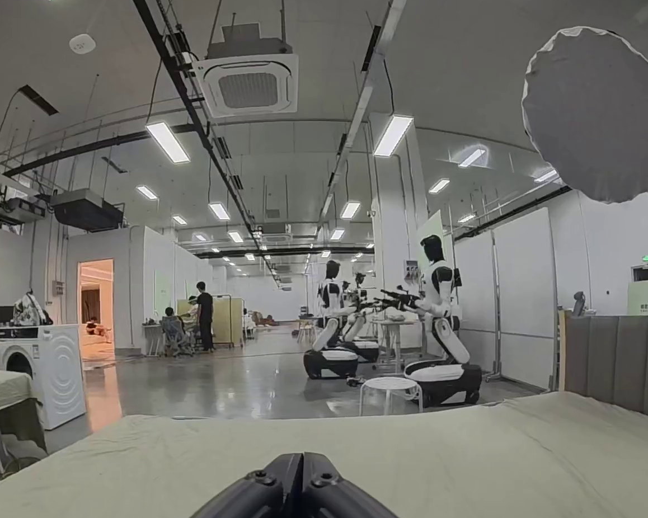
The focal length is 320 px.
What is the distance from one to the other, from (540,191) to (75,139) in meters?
12.050

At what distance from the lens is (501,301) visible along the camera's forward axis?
132.90 inches

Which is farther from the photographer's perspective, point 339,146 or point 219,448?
point 339,146

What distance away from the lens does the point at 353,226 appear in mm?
8933

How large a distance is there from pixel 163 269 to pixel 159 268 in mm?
212

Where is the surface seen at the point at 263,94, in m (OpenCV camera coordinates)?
(-0.633, -1.868, 3.270)

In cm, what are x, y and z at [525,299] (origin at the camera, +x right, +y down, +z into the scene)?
(212.6, 33.2, 291.5)

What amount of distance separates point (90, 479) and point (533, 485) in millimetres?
1038

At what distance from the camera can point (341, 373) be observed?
3869mm

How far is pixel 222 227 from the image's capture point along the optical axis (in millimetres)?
8531

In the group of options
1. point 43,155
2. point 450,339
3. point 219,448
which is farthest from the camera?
point 43,155

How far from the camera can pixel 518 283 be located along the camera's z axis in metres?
3.054

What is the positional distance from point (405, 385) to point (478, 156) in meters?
8.158

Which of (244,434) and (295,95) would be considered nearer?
(244,434)

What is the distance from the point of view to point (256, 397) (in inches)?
125.59

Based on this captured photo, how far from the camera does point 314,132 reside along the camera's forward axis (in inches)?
285.65

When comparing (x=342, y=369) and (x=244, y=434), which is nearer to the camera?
(x=244, y=434)

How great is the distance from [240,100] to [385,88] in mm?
3669

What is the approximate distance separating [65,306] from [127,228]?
2.568 meters

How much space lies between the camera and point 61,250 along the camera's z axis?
608.0 centimetres

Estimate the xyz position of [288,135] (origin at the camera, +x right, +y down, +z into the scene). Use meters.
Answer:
(-0.795, -2.979, 7.297)

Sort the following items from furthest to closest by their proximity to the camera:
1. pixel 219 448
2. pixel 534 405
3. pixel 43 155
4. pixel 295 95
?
1. pixel 43 155
2. pixel 295 95
3. pixel 534 405
4. pixel 219 448

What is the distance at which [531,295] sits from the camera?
9.271 ft
